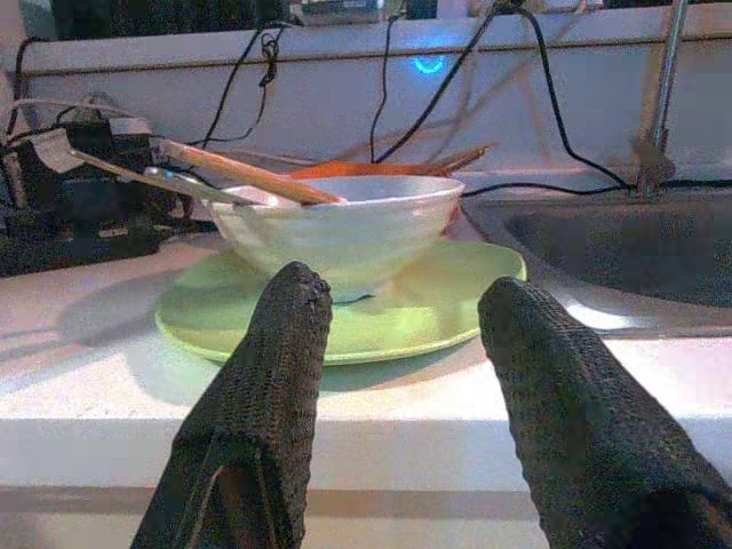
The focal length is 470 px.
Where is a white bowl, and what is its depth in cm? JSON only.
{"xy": [359, 240], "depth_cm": 23.7}
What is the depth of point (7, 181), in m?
0.609
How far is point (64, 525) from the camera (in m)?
0.210
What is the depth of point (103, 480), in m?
0.196
